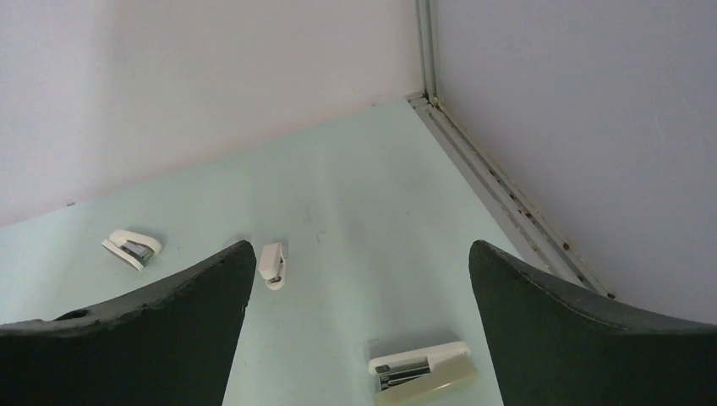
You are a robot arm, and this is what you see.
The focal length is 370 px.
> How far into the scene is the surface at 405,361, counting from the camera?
about 37.2 cm
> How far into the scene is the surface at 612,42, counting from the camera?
about 31.4 cm
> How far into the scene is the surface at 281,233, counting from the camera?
about 56.2 cm
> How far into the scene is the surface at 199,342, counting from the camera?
about 10.0 cm
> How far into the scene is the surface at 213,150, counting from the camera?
about 75.9 cm
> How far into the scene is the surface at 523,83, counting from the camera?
about 46.2 cm
